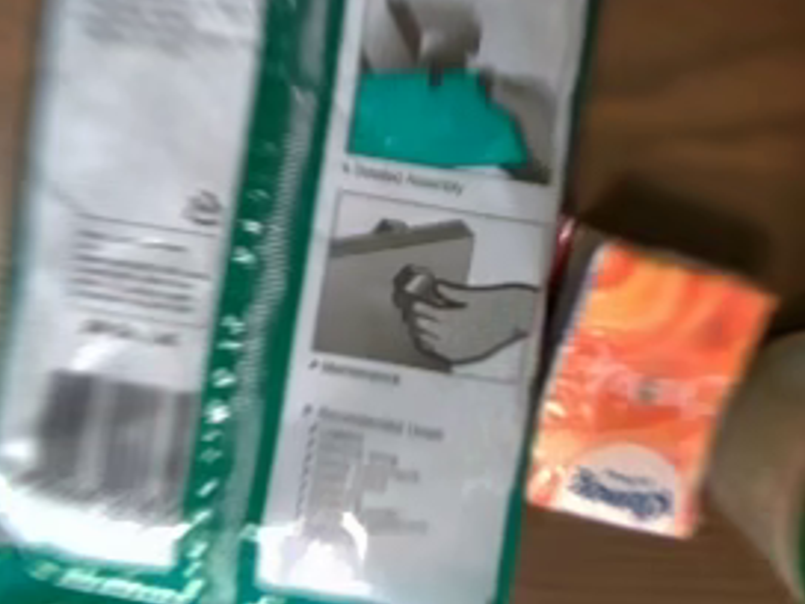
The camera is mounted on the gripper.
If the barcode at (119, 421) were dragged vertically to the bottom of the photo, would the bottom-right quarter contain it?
no

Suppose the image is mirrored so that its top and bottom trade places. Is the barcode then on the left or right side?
left

